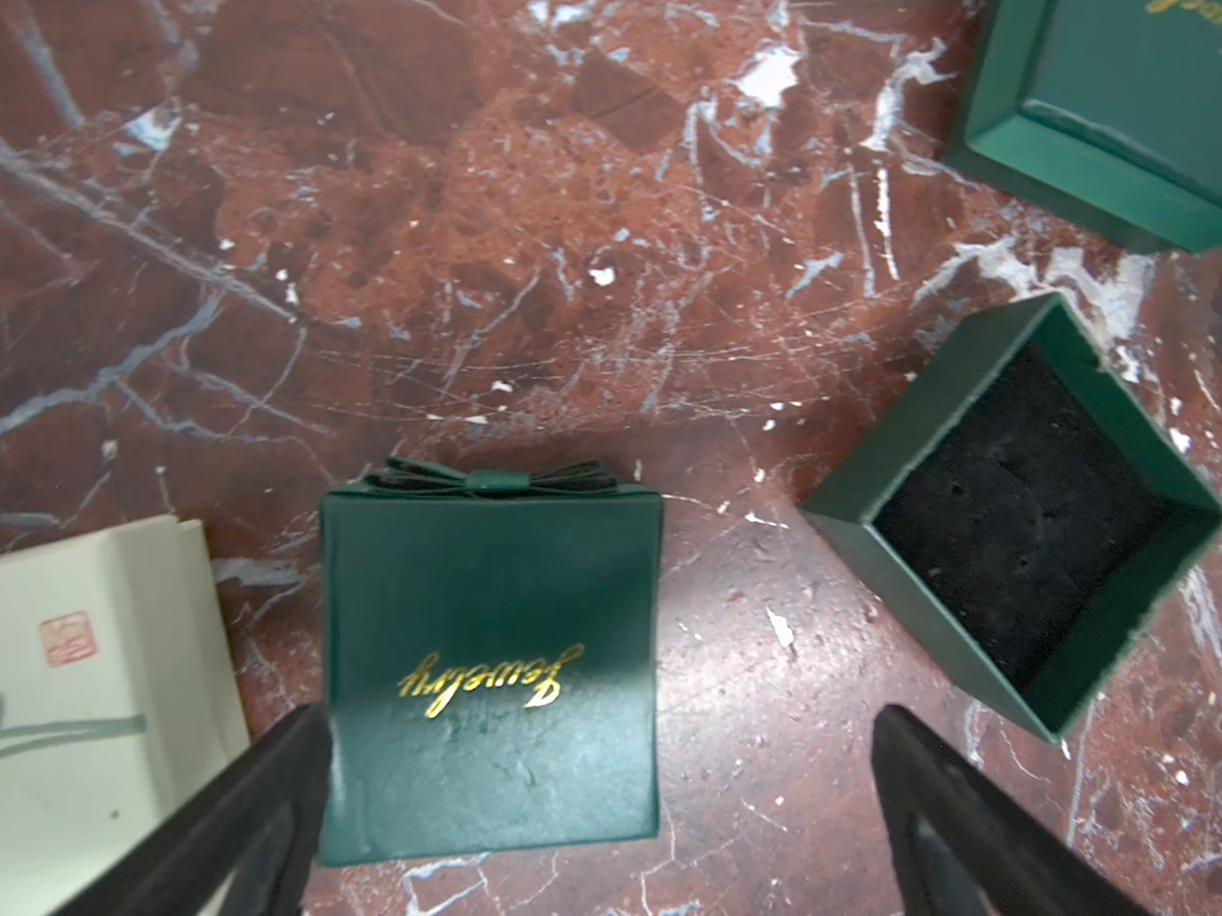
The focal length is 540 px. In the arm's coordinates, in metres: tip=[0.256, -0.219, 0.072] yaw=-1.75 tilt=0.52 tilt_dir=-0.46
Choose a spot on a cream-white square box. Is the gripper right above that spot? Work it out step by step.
Cream-white square box: pixel (37, 689)
Going straight down, the gripper lands at: (578, 651)
Error right in the image ≈ -0.108 m
Error up in the image ≈ 0.004 m
Image right, in the arm's axes = (cos(yaw), sin(yaw)) = (cos(-1.75), sin(-1.75)) = (-0.178, -0.984)
Image up, in the arm's axes = (-sin(yaw), cos(yaw)) = (0.984, -0.178)
Move = error right × image right + error up × image up = -0.108 × (-0.178, -0.984) + 0.004 × (0.984, -0.178) = (0.023, 0.106) m
Goal = tip + move = (0.256, -0.219) + (0.023, 0.106) = (0.279, -0.113) m
Length of the move = √(0.023² + 0.106²) = 0.108 m
Lined up (within 0.02 m)? 0.108 ≥ 0.02, so no
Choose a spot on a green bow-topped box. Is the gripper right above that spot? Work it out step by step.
Green bow-topped box: pixel (488, 575)
Going straight down, the gripper lands at: (578, 651)
Error right in the image ≈ -0.023 m
Error up in the image ≈ 0.018 m
Image right, in the arm's axes = (cos(yaw), sin(yaw)) = (cos(-1.75), sin(-1.75)) = (-0.178, -0.984)
Image up, in the arm's axes = (-sin(yaw), cos(yaw)) = (0.984, -0.178)
Move = error right × image right + error up × image up = -0.023 × (-0.178, -0.984) + 0.018 × (0.984, -0.178) = (0.022, 0.019) m
Goal = tip + move = (0.256, -0.219) + (0.022, 0.019) = (0.278, -0.200) m
Length of the move = √(0.022² + 0.019²) = 0.029 m
Lined up (within 0.02 m)? 0.029 ≥ 0.02, so no
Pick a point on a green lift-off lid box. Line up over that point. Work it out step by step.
Green lift-off lid box: pixel (1013, 511)
Going straight down, the gripper lands at: (578, 651)
Error right in the image ≈ 0.128 m
Error up in the image ≈ 0.030 m
Image right, in the arm's axes = (cos(yaw), sin(yaw)) = (cos(-1.75), sin(-1.75)) = (-0.178, -0.984)
Image up, in the arm's axes = (-sin(yaw), cos(yaw)) = (0.984, -0.178)
Move = error right × image right + error up × image up = 0.128 × (-0.178, -0.984) + 0.030 × (0.984, -0.178) = (0.007, -0.131) m
Goal = tip + move = (0.256, -0.219) + (0.007, -0.131) = (0.263, -0.350) m
Length of the move = √(0.007² + (-0.131)²) = 0.131 m
Lined up before moving (within 0.02 m)? 0.131 ≥ 0.02, so no
